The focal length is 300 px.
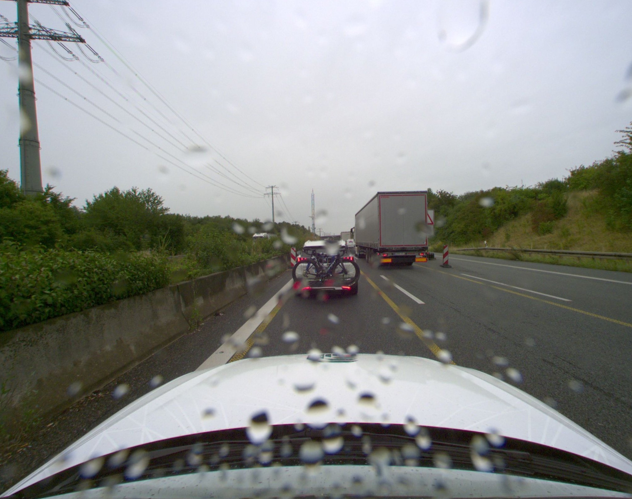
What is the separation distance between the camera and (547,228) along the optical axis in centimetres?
2456

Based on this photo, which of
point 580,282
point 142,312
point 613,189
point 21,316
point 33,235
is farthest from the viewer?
point 33,235

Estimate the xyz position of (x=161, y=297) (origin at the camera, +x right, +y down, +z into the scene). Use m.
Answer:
(-2.45, 0.75, 4.95)

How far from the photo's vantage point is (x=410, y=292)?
8.70m

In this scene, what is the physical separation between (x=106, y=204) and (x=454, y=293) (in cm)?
4770

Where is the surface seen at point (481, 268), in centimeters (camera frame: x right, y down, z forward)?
(828, 94, 1483)

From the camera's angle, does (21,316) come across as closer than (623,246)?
Yes

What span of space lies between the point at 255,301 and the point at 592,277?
12073mm

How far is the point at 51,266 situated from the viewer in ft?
11.2

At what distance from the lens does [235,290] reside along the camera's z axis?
27.1 feet

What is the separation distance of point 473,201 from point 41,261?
4440 cm

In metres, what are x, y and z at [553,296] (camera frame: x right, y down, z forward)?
(6.09, 1.18, 7.53)

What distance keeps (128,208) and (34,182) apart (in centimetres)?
5165

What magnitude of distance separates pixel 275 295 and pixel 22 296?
20.2ft

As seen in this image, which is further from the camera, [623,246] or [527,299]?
[623,246]

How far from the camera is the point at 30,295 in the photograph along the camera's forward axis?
290 cm

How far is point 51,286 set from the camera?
9.82 feet

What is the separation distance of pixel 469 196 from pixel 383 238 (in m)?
41.7

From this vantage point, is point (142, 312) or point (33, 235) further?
point (33, 235)

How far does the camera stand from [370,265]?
1840 centimetres

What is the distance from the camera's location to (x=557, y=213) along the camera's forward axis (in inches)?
1032

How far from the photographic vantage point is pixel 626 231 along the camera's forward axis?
17.4 metres

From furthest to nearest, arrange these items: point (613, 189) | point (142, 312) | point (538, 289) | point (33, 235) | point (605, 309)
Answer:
point (33, 235) → point (613, 189) → point (538, 289) → point (605, 309) → point (142, 312)
